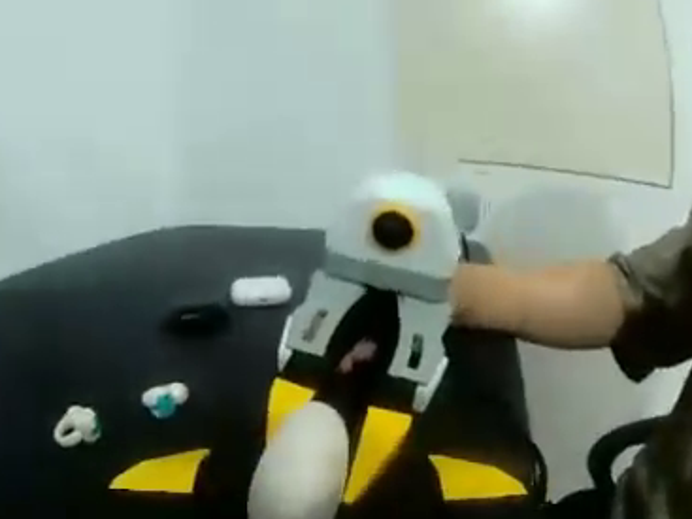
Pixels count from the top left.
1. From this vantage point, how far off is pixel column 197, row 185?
I'd say 83.9 centimetres.
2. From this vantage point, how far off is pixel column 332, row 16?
I'd say 68.0 centimetres.
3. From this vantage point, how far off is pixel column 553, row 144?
I'd say 64.4 centimetres.
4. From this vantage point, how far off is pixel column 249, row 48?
I'd say 73.2 centimetres.
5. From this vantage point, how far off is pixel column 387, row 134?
I'd say 71.9 centimetres.
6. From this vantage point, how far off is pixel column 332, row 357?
I'd say 20.9 centimetres.
